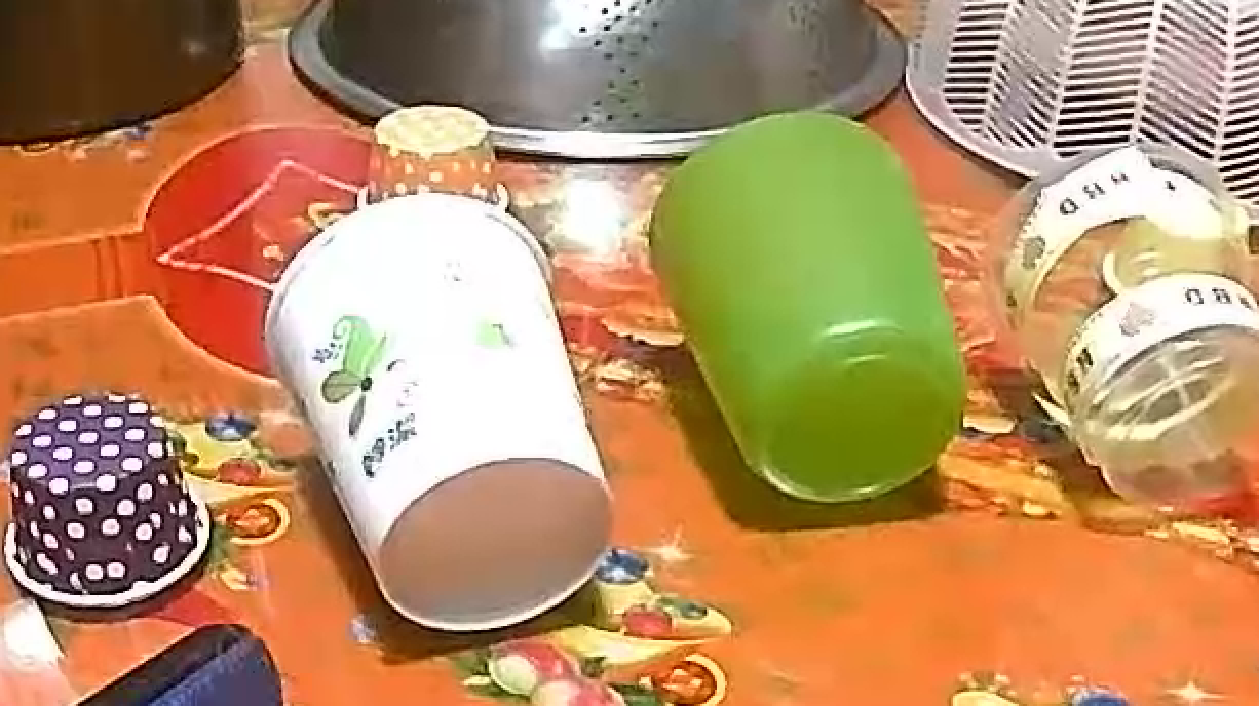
If this image were projected onto a see-through screen, is the white paper cup at pixel (436, 407) on the left or right for viewers behind the screen?
(1) right
(2) left
1
In the OpenGL convention, where the camera looks down the negative z axis, which object has the more negative z value, the white paper cup at pixel (436, 407) or the upturned steel colander?
(1) the white paper cup
(2) the upturned steel colander
2
For the upturned steel colander and the green plastic cup at pixel (806, 329) to be equally far from the camera by moving only the green plastic cup at pixel (806, 329), should the green plastic cup at pixel (806, 329) go away from the camera or toward the camera?
(1) toward the camera
(2) away from the camera
2
Quick one: tapping the green plastic cup at pixel (806, 329) to move it farther from the upturned steel colander. left or right side, as seen in the image?
(1) right
(2) left
2
To set a cup down right next to the white paper cup at pixel (436, 407), which side of the image should it go on, left or right?
(1) right
(2) left
2
With scissors working down from the picture's top, which of the upturned steel colander or the green plastic cup at pixel (806, 329) do they reach first?
(1) the green plastic cup
(2) the upturned steel colander
2
